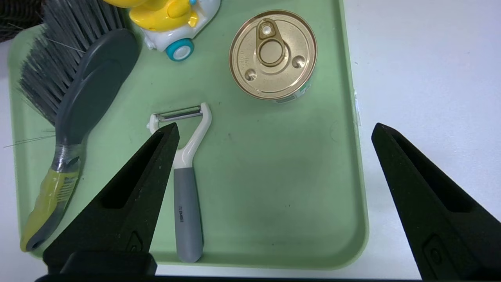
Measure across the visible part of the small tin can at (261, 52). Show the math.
Real span: about 6.5 cm
Edges: (231, 45), (314, 64)
Span in pixels = sqrt((314 - 231)^2 + (64 - 45)^2) = 85 px
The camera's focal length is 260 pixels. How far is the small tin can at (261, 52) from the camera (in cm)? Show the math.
Depth = focal length * real span / span in pixels = 260 * 6.5 / 85 = 19.9 cm
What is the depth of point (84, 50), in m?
0.226
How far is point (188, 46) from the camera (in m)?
0.232
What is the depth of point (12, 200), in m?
0.317
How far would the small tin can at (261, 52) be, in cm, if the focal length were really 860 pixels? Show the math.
Depth = focal length * real span / span in pixels = 860 * 6.5 / 85 = 65.8 cm
